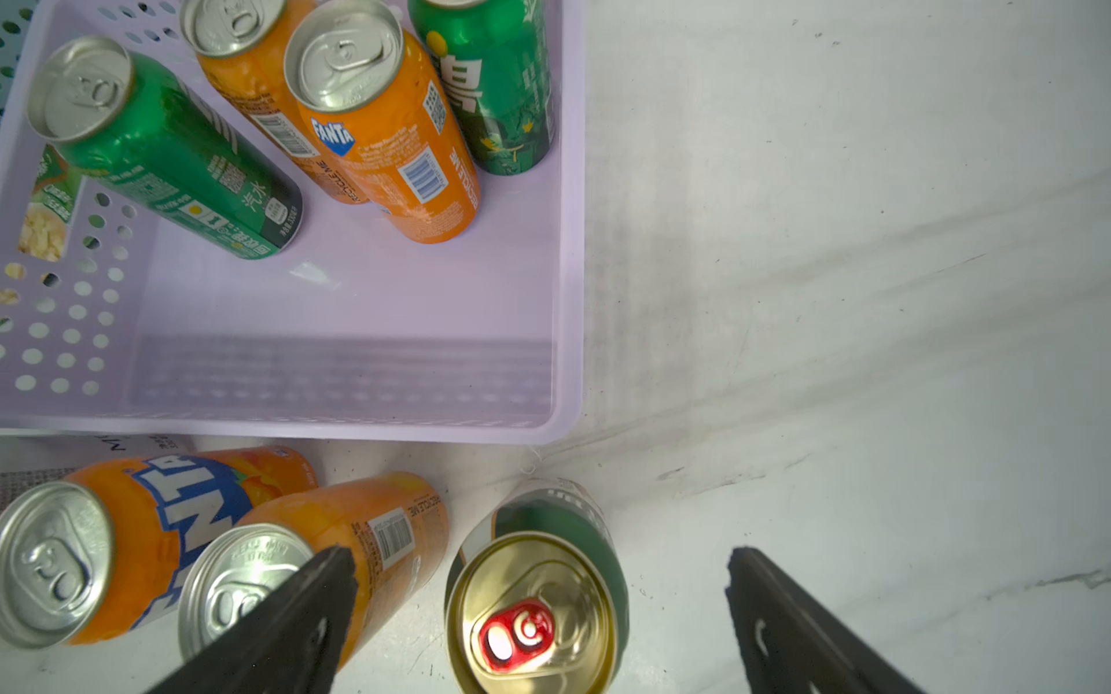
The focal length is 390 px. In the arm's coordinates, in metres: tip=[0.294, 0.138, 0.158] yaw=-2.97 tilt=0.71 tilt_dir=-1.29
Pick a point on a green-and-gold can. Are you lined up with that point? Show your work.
Green-and-gold can: pixel (536, 613)
Where the gripper would land if lowered vertically: (553, 537)
Error right in the image ≈ -0.006 m
Error up in the image ≈ -0.020 m
Image right, in the arm's axes = (cos(yaw), sin(yaw)) = (cos(-2.97), sin(-2.97)) = (-0.985, -0.171)
Image up, in the arm's axes = (-sin(yaw), cos(yaw)) = (0.171, -0.985)
Move = error right * image right + error up * image up = -0.006 * (-0.985, -0.171) + (-0.020) * (0.171, -0.985) = (0.002, 0.021) m
Goal = tip + move = (0.294, 0.138) + (0.002, 0.021) = (0.296, 0.159) m
Length of the move = sqrt(0.002^2 + 0.021^2) = 0.021 m
Lined up (within 0.02 m)? 0.021 >= 0.02, so no
